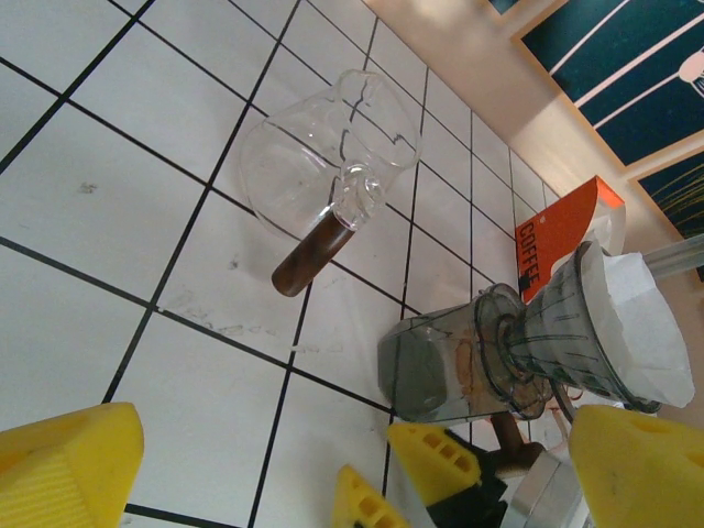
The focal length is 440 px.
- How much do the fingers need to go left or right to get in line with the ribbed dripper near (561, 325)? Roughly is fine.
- right 5 inches
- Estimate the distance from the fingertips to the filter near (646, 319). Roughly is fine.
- 10 inches
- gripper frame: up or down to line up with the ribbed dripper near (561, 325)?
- down
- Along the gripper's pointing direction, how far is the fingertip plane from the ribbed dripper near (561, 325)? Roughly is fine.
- 6 inches
